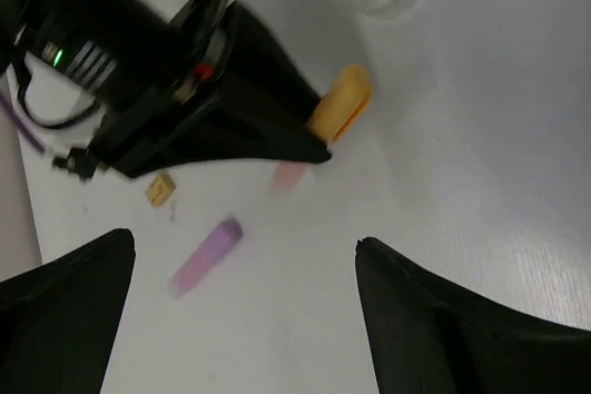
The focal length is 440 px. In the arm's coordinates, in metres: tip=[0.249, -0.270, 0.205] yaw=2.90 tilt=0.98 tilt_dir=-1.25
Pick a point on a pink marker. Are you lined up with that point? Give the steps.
Pink marker: pixel (205, 256)
Spot straight below the gripper: (429, 197)
Offset right in the image ~ -0.209 m
Offset up in the image ~ -0.072 m
Image right, in the arm's axes = (cos(yaw), sin(yaw)) = (cos(2.90), sin(2.90)) = (-0.971, 0.239)
Image up, in the arm's axes = (-sin(yaw), cos(yaw)) = (-0.239, -0.971)
Move = offset right * image right + offset up * image up = -0.209 * (-0.971, 0.239) + (-0.072) * (-0.239, -0.971) = (0.220, 0.020) m
Goal = tip + move = (0.249, -0.270) + (0.220, 0.020) = (0.469, -0.250) m
Length of the move = sqrt(0.220**2 + 0.020**2) = 0.221 m
Lined up (within 0.02 m)? 0.221 >= 0.02, so no
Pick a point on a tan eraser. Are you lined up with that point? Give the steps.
Tan eraser: pixel (161, 189)
Spot straight below the gripper: (429, 197)
Offset right in the image ~ -0.262 m
Offset up in the image ~ -0.010 m
Image right, in the arm's axes = (cos(yaw), sin(yaw)) = (cos(2.90), sin(2.90)) = (-0.971, 0.239)
Image up, in the arm's axes = (-sin(yaw), cos(yaw)) = (-0.239, -0.971)
Move = offset right * image right + offset up * image up = -0.262 * (-0.971, 0.239) + (-0.010) * (-0.239, -0.971) = (0.257, -0.053) m
Goal = tip + move = (0.249, -0.270) + (0.257, -0.053) = (0.506, -0.323) m
Length of the move = sqrt(0.257**2 + (-0.053)**2) = 0.262 m
Lined up (within 0.02 m)? 0.262 >= 0.02, so no
